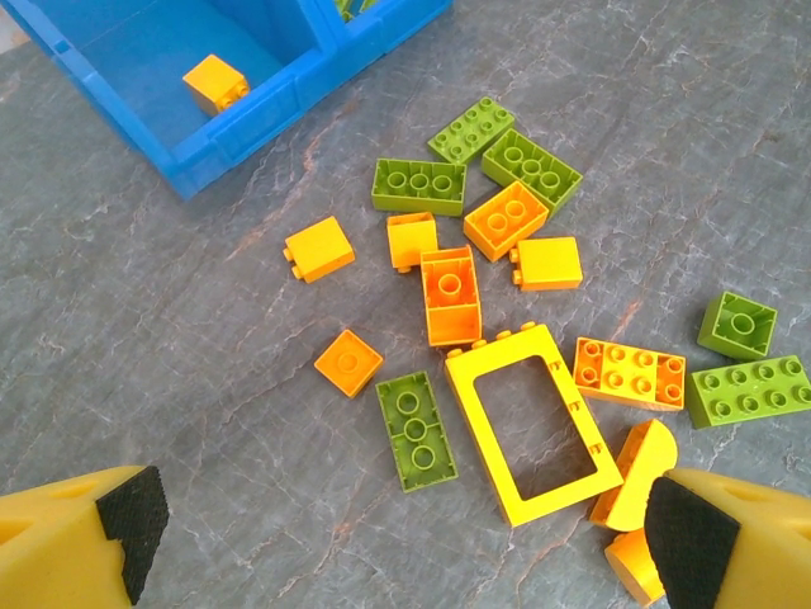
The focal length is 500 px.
Guess the length of the lime green plastic brick @ (423, 457). [cm] -> 6.3
Would a ruler show the lime green plastic brick @ (423, 457) as wider than 6.3 centimetres? (yes/no) -> No
Could you tell me the width of the small square orange plastic brick @ (350, 362)? [cm] -> 3.4
The small square orange plastic brick @ (350, 362) — depth? [cm] -> 31.6
Which one is less deep in the scene, the lime green plastic brick @ (423, 457) or the bright blue plastic bin? -> lime green plastic brick
